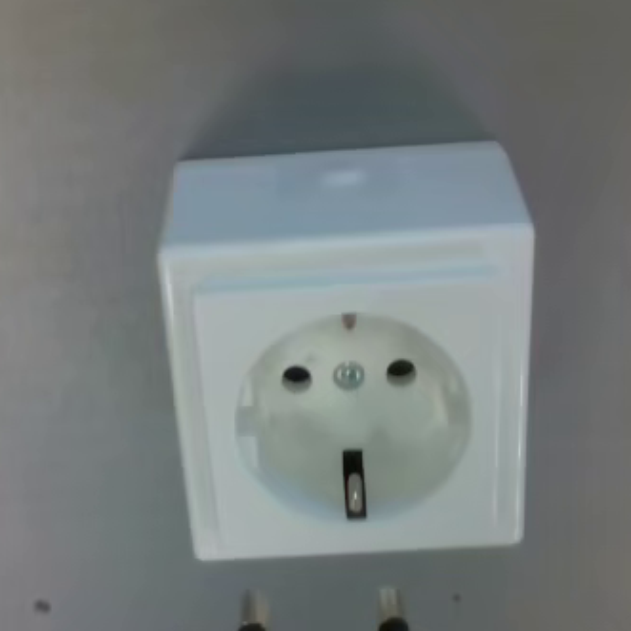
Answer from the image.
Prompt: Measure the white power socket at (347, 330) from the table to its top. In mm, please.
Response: 51 mm.

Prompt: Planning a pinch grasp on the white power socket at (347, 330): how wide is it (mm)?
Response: 59 mm.

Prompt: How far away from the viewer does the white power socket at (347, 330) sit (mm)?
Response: 202 mm.

